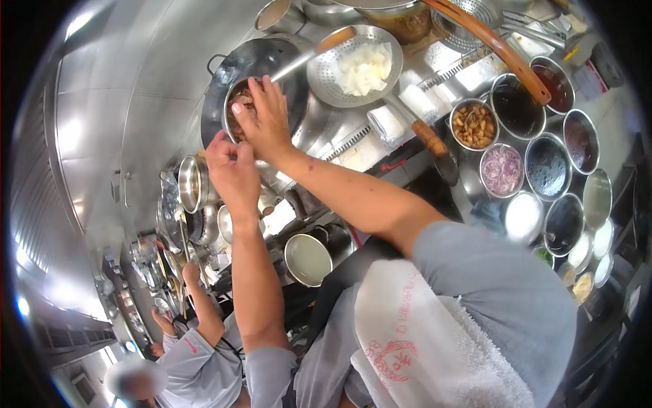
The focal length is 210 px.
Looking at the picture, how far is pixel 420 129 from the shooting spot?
0.371 m

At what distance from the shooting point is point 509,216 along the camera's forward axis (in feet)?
1.162

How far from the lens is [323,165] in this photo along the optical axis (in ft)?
1.047

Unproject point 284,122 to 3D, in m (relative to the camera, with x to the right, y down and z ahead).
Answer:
(-0.080, -0.147, 0.330)

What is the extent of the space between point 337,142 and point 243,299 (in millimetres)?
530

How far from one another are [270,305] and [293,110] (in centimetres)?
52.6

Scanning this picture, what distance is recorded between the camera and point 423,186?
128.7cm

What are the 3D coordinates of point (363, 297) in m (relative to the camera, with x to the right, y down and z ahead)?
(0.035, 0.097, 0.213)

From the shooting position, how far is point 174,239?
41.87 inches

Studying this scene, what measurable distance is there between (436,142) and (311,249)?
731 millimetres

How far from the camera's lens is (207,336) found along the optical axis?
21.82 inches

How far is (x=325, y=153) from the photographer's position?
2.240ft

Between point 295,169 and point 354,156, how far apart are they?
0.957 feet

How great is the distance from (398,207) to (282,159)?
0.624 feet

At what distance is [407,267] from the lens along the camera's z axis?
0.199 meters

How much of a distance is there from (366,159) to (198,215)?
897 millimetres

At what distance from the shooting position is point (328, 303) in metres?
0.309

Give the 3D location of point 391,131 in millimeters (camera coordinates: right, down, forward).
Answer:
(136, -174, 438)
